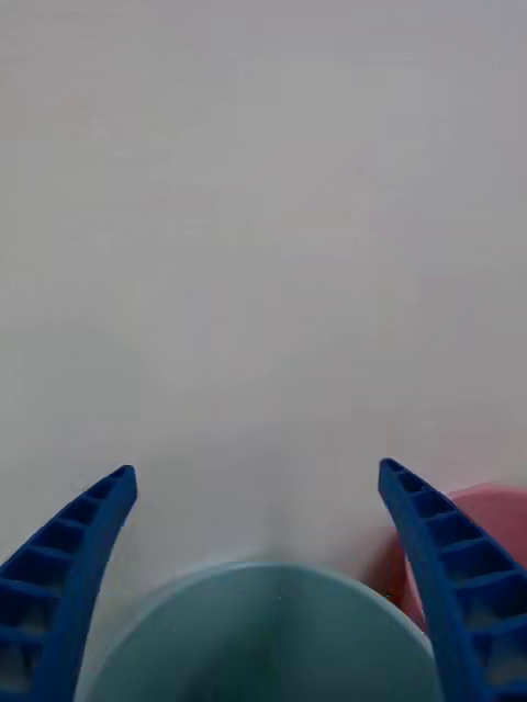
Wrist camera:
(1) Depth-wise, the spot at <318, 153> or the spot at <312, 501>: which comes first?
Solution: The spot at <318, 153>.
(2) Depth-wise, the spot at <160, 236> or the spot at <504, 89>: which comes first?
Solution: The spot at <160, 236>.
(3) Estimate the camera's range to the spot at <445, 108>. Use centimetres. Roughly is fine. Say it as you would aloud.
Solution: Twenty centimetres.
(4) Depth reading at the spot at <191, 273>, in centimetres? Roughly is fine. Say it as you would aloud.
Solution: Seventeen centimetres.
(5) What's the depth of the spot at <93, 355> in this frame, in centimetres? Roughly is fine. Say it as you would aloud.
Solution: Seventeen centimetres.
